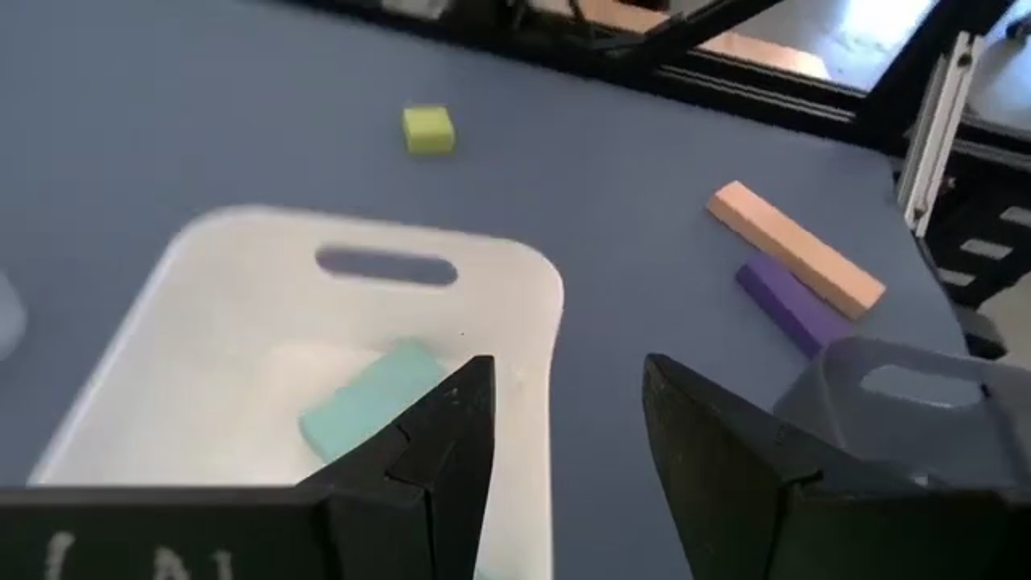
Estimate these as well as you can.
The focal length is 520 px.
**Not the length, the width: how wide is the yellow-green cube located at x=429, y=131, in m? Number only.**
0.034

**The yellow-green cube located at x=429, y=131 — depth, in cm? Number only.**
34.6

